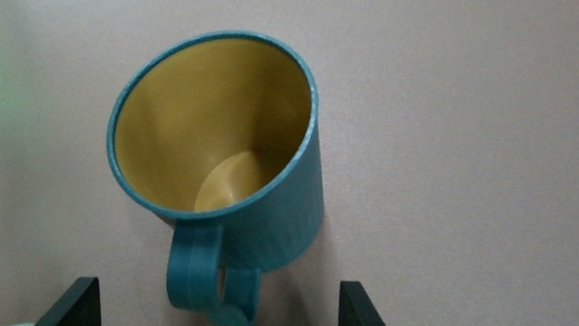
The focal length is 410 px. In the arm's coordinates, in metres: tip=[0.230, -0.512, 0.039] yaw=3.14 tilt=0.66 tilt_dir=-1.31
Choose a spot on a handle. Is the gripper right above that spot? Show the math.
Handle: at (192, 281)
Spot straight below the gripper: (220, 302)
Error right in the picture ≈ 0.001 m
Error up in the picture ≈ 0.000 m
Picture right, in the arm's axes = (cos(yaw), sin(yaw)) = (cos(3.14), sin(3.14)) = (-1.000, 0.002)
Picture up, in the arm's axes = (-sin(yaw), cos(yaw)) = (-0.002, -1.000)
Move = error right × picture right + error up × picture up = 0.001 × (-1.000, 0.002) + 0.000 × (-0.002, -1.000) = (-0.001, 0.000) m
Target = tip + move = (0.230, -0.512) + (-0.001, 0.000) = (0.229, -0.512) m
Length of the move = √((-0.001)² + 0.000²) = 0.001 m
Lined up (within 0.02 m)? 0.001 < 0.02, so yes
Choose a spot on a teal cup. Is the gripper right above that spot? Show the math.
Teal cup: at (213, 146)
Spot straight below the gripper: (220, 302)
Error right in the picture ≈ -0.013 m
Error up in the picture ≈ 0.092 m
Picture right, in the arm's axes = (cos(yaw), sin(yaw)) = (cos(3.14), sin(3.14)) = (-1.000, 0.002)
Picture up, in the arm's axes = (-sin(yaw), cos(yaw)) = (-0.002, -1.000)
Move = error right × picture right + error up × picture up = -0.013 × (-1.000, 0.002) + 0.092 × (-0.002, -1.000) = (0.013, -0.092) m
Target = tip + move = (0.230, -0.512) + (0.013, -0.092) = (0.243, -0.604) m
Length of the move = √(0.013² + (-0.092)²) = 0.093 m
Lined up (within 0.02 m)? 0.093 ≥ 0.02, so no
